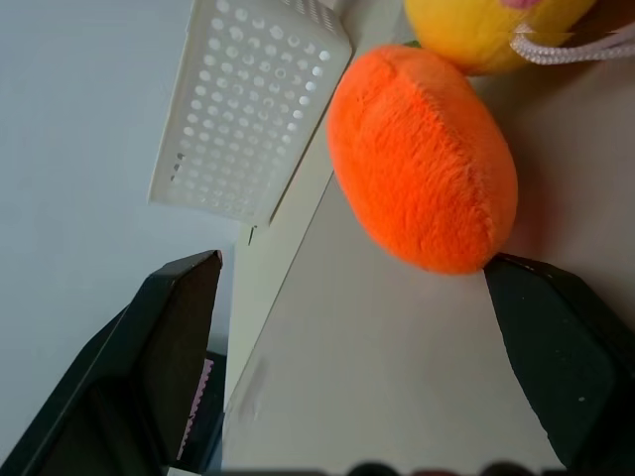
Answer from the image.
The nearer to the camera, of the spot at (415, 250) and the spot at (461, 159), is the spot at (461, 159).
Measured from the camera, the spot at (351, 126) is 11.2 cm away.
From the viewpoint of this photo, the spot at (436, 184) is 9.1 cm away.
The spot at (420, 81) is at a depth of 9.7 cm.
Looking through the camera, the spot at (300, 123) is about 38.3 cm away.
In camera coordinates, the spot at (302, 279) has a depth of 29.2 cm.
